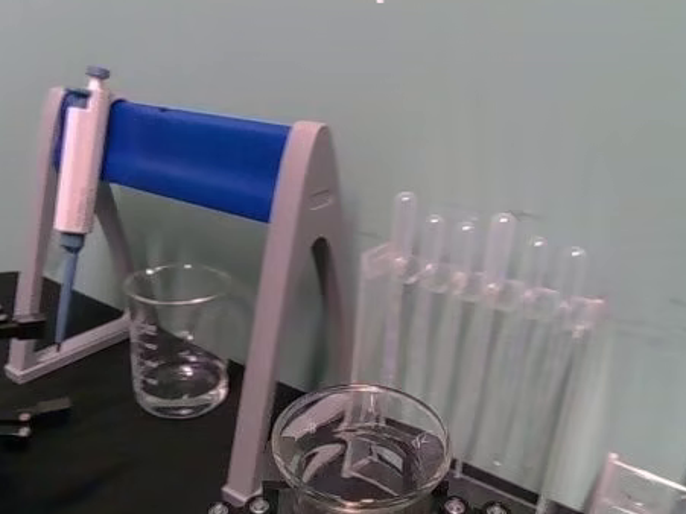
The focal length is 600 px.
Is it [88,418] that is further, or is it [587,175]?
[88,418]

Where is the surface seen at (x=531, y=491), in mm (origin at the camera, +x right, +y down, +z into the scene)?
(148, 185, 470)

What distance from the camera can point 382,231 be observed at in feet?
1.616

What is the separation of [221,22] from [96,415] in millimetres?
365

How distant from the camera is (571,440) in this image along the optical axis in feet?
1.460

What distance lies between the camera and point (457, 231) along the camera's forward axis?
394mm

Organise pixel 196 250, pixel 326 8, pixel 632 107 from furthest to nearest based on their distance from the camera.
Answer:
1. pixel 196 250
2. pixel 326 8
3. pixel 632 107

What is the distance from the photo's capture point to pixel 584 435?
438mm

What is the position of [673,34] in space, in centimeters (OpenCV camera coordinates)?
(18.8, -12.7, 34.7)

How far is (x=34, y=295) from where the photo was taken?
54.6 centimetres

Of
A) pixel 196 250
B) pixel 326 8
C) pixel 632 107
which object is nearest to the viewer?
pixel 632 107

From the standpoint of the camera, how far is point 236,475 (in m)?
0.430

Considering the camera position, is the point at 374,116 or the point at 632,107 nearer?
the point at 632,107

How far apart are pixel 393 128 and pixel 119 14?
1.077ft

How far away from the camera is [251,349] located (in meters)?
0.418

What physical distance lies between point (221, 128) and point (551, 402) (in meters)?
0.316

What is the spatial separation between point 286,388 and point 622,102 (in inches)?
15.17

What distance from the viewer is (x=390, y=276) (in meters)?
0.425

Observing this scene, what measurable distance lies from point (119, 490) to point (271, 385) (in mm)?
144

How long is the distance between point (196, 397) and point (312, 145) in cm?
26.4

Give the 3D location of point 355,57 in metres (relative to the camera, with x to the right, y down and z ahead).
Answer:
(0.009, -0.154, 0.464)

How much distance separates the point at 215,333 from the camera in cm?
52.1
